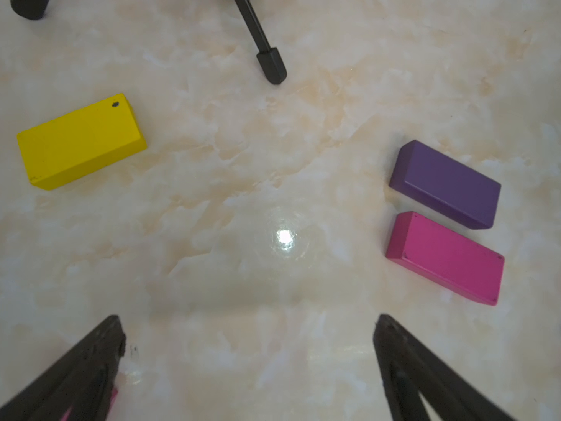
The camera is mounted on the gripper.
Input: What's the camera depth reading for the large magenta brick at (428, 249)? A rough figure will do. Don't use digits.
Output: fifteen centimetres
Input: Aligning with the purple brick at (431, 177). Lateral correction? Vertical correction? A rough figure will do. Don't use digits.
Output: eleven centimetres to the right / two centimetres up
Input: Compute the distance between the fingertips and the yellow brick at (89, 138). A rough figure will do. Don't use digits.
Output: twelve centimetres
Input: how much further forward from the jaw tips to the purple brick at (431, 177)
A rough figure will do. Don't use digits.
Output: eight centimetres
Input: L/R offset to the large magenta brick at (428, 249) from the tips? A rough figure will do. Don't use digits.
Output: ten centimetres to the right
